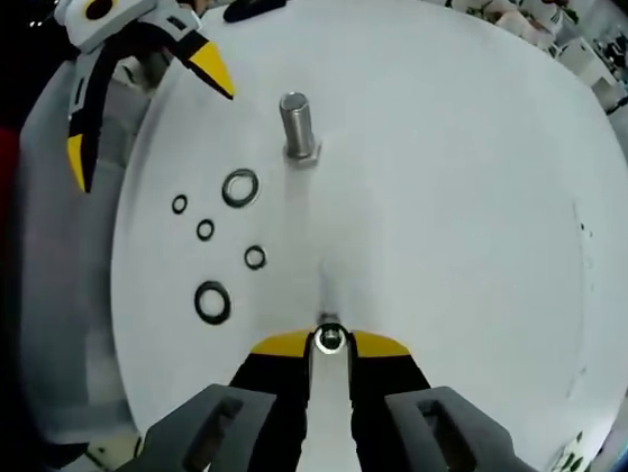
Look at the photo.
(1) Range to point (495, 290), in cm?
Solution: 16.3
(2) How much distance separates the camera from point (391, 302), in cm?
Solution: 16.8
(3) Distance of point (391, 302) relative to point (421, 51), in cm?
Solution: 30.9
(4) What's the range from the camera to point (308, 96), in cm?
Solution: 20.8
(5) Let me know whether point (421, 51) is farther from the camera than 9 cm. Answer yes or no.
Solution: yes
(6) Point (394, 47) vs point (334, 380), which is nearer the lens?
Solution: point (334, 380)
(7) If you stretched a string from point (394, 47) straight to point (495, 290), how long would it be, in cm?
Solution: 30.1
(8) Let me know the depth of point (467, 260). (Unit: cm)
Solution: 17.0
